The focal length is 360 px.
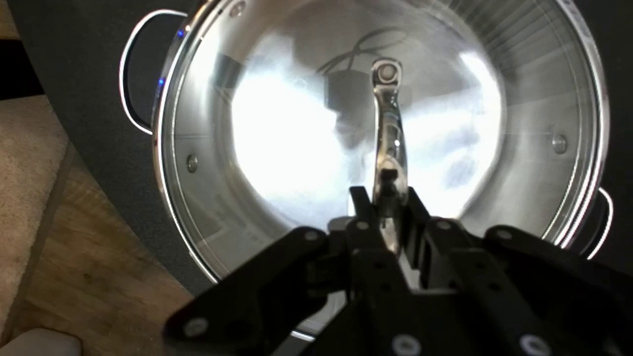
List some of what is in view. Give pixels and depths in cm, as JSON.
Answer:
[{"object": "curved metal handle", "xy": [387, 118], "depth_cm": 16.1}]

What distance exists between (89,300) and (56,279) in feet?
0.468

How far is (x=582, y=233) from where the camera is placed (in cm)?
32.9

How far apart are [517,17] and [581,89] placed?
0.061 meters

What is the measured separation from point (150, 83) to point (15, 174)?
132.0 cm

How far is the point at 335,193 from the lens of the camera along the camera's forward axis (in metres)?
0.328

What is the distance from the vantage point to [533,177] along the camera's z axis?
0.254m

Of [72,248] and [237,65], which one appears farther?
[72,248]

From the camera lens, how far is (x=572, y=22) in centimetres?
17.6

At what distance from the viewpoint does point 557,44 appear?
0.656 feet

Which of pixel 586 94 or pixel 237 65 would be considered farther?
pixel 237 65

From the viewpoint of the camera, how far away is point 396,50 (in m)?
0.286

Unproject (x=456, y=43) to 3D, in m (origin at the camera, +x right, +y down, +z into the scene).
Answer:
(0.106, -0.104, 0.279)

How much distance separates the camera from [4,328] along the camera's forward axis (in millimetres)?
1456

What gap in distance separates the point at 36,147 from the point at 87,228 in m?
0.321

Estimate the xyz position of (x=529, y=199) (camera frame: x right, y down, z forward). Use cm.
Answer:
(14.6, 1.4, 25.2)

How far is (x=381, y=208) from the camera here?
6.07 inches

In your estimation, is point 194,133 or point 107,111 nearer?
point 194,133
